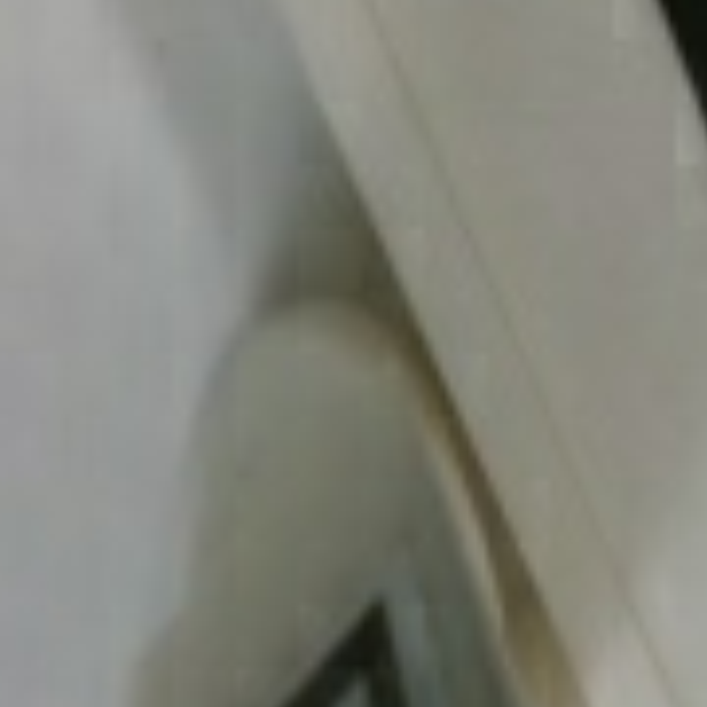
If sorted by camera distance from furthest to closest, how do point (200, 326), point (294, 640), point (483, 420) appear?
point (200, 326)
point (483, 420)
point (294, 640)

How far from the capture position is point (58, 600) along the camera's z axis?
14.5 centimetres

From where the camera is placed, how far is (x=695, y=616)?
12.5 centimetres

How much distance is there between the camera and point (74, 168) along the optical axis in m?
0.138

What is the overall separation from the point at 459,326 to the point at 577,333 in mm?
11

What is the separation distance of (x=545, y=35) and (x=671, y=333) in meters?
0.021

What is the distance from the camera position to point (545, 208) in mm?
117

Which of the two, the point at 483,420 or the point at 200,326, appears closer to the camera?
the point at 483,420

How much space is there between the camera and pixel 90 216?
0.138 meters

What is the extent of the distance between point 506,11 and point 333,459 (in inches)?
1.09

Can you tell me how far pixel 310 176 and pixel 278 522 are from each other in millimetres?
36

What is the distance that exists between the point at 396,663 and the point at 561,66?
43 mm

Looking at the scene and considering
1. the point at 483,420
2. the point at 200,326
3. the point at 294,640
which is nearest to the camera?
the point at 294,640

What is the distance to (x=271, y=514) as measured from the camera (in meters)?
0.112

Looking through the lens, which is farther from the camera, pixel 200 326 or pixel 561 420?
pixel 200 326

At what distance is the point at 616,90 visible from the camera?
4.57 inches

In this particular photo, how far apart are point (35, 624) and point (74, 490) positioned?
0.035 ft

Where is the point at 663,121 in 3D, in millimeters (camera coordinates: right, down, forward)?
(29, -12, 117)

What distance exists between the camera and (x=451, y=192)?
116mm

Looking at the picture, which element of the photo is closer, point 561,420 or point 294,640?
point 294,640

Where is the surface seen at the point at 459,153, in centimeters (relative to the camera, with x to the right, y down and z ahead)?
(1.0, -1.0, 11.5)

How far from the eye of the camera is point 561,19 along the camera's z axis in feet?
0.375

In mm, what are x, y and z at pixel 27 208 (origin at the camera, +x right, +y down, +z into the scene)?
(-36, -9, 138)
